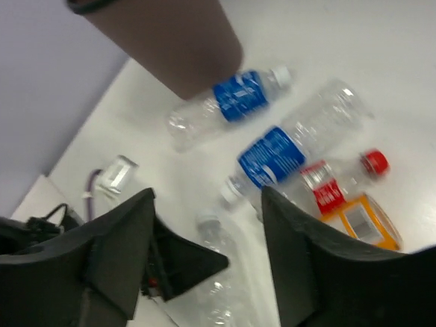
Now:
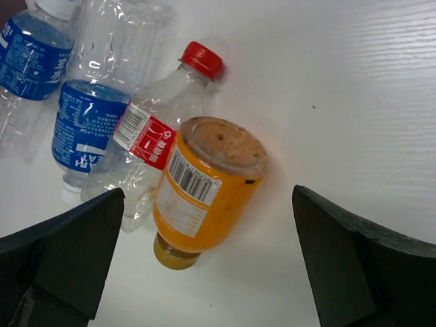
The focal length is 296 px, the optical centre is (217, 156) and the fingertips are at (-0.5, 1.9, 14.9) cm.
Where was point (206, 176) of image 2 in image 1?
[377, 229]
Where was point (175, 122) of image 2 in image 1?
[342, 189]
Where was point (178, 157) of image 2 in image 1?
[361, 211]
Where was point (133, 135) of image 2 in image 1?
[318, 182]
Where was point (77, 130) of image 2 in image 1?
[272, 157]
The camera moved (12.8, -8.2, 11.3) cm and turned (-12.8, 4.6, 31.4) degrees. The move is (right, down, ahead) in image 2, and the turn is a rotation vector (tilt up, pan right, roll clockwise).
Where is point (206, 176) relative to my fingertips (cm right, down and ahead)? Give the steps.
Same point in image 1: (377, 229)
Lens distortion: small
With the camera's turn undone = (377, 229) rotated by (12.8, -4.6, -31.4) degrees = (345, 80)
Shift in x = 345 - 206 = 139 px
Pixels from centre = 345 - 217 = 128 px
Depth = (focal length * move right - pixels from centre * move ahead) / shift = (296 * 12.8 - 128 * 11.3) / 139 = (3788.8 - 1446.4) / 139 = 2342.4 / 139 = 16.9 cm
Right of the camera = (x - centre x) * depth / focal length = (206 - 217) * 16.9 / 296 = -0.6 cm
Down from the camera = (y - centre y) * depth / focal length = (176 - 156) * 16.9 / 296 = 1.1 cm
Offset = (right, down, depth) - fingertips = (-0.6, 1.1, 16.9) - (-0.5, 1.9, 14.9) = (-0.1, -0.8, 2.0) cm
Between the fingers? no
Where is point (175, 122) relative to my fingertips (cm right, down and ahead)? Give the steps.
Same point in image 1: (342, 189)
Lens distortion: small
With the camera's turn undone = (342, 189) rotated by (12.8, -4.6, -31.4) degrees = (300, 62)
Shift in x = 300 - 175 = 125 px
Pixels from centre = 300 - 217 = 83 px
Depth = (focal length * move right - pixels from centre * move ahead) / shift = (296 * 12.8 - 83 * 11.3) / 125 = (3788.8 - 937.9) / 125 = 2850.9 / 125 = 22.8 cm
Right of the camera = (x - centre x) * depth / focal length = (175 - 217) * 22.8 / 296 = -3.2 cm
Down from the camera = (y - centre y) * depth / focal length = (122 - 156) * 22.8 / 296 = -2.6 cm
Offset = (right, down, depth) - fingertips = (-3.2, -2.6, 22.8) - (-0.5, 1.9, 14.9) = (-2.7, -4.5, 7.9) cm
Between the fingers? no
